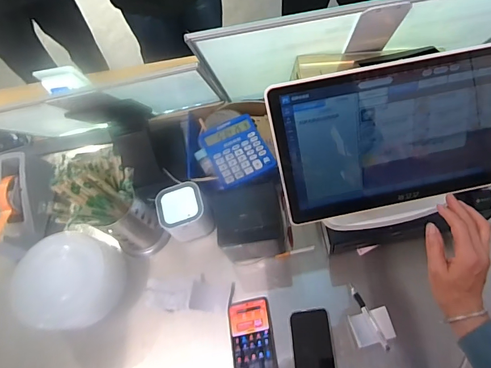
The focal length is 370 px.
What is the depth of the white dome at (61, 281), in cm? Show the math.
Endpoints: (10, 282), (127, 282)
True size ~ 22.6 cm
Size in pixels = 127 - 10 = 117 px
Depth = focal length * true size / size in pixels = 370 * 22.6 / 117 = 71.5 cm
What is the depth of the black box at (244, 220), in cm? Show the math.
Endpoints: (246, 183), (258, 259)
True size ~ 15.7 cm
Size in pixels = sqrt((258 - 246)**2 + (259 - 183)**2) = 77 px
Depth = focal length * true size / size in pixels = 370 * 15.7 / 77 = 75.4 cm
